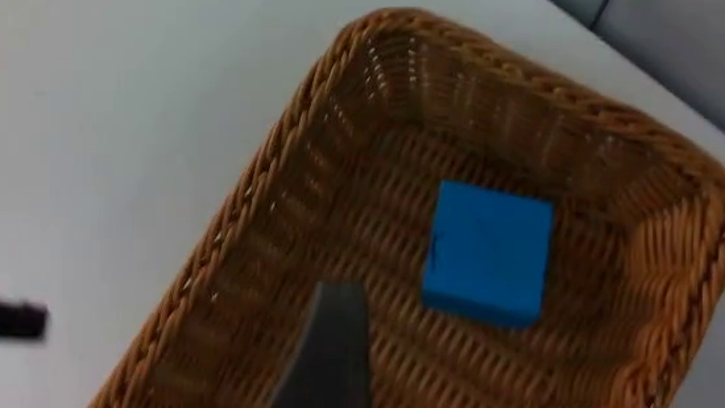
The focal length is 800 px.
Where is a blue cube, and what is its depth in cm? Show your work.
Pixel: (489, 248)
Opposite edges: (476, 319), (501, 191)
Apparent size = sqrt((501 - 476)^2 + (319 - 191)^2) = 130 px
Physical size: about 6.0 cm
Distance from the camera = focal length * physical size / apparent size = 800 * 6.0 / 130 = 36.9 cm
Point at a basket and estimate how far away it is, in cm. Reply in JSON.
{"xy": [413, 103], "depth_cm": 41.6}
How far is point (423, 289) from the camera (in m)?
0.344
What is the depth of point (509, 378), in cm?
37.3
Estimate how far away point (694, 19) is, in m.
0.413
